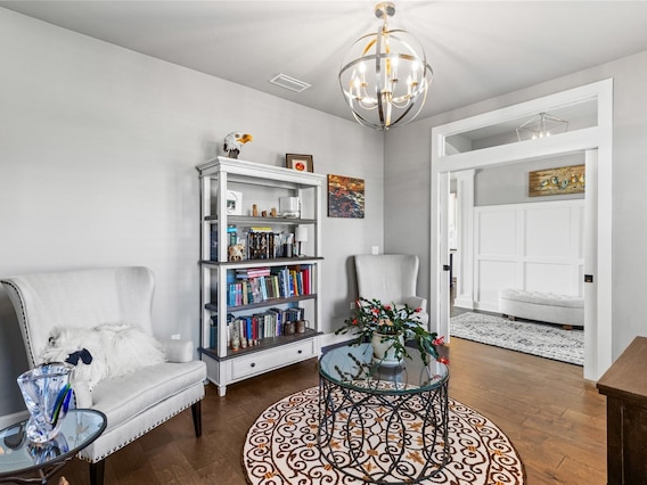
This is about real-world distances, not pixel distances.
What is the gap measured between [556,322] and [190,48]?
17.8 feet

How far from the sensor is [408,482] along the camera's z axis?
5.88 ft

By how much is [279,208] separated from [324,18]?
1857 millimetres

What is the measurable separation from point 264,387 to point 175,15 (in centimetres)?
293

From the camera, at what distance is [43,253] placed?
249 cm

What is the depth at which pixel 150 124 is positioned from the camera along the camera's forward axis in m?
2.95

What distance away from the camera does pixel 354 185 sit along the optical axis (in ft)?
14.7

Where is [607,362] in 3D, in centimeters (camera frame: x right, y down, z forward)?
(249, 105, 294)

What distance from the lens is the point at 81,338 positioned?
2.05 m

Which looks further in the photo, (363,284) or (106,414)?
(363,284)

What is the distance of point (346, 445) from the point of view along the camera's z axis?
6.97 ft

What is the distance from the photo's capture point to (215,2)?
7.45ft

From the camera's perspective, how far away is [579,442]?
2.12 metres

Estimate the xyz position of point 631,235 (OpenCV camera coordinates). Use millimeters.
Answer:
(2600, -63, 2833)

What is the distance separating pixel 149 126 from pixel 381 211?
3002mm

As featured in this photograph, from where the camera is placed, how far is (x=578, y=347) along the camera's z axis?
12.7 ft

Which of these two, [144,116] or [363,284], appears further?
[363,284]

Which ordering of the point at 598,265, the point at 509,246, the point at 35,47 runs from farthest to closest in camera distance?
the point at 509,246, the point at 598,265, the point at 35,47

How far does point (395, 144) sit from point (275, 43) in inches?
94.5

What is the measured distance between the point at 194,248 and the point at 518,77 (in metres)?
3.46

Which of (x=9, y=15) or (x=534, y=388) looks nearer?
(x=9, y=15)

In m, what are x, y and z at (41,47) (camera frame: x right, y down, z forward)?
(-1.98, -1.37, 2.50)

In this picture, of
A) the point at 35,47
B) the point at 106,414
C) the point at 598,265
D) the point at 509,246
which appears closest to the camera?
the point at 106,414
